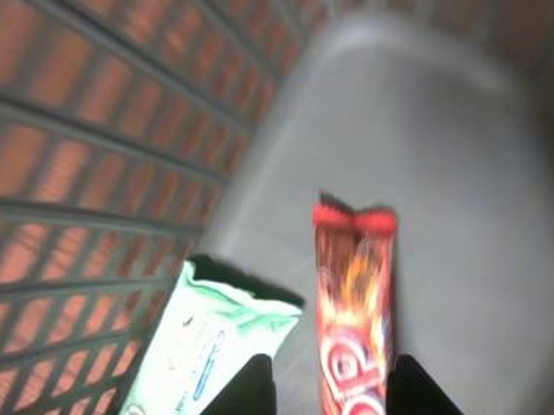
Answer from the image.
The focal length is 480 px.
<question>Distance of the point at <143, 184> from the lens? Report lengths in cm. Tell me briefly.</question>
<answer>Looks like 24.4 cm.</answer>
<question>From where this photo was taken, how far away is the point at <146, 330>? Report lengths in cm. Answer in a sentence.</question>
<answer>I'd estimate 31.5 cm.</answer>
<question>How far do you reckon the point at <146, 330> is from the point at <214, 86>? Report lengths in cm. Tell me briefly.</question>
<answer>Around 16.4 cm, point to point.</answer>
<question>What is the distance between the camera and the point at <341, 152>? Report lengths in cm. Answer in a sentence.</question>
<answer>The point at <341, 152> sits about 30.1 cm away.</answer>
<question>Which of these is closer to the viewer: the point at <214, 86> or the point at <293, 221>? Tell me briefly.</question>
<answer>The point at <214, 86>, by the look of it.</answer>
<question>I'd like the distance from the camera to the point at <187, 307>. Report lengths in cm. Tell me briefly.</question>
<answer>29.9 cm from the camera.</answer>
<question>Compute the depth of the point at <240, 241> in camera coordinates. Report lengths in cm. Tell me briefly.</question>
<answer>Depth: 31.6 cm.</answer>
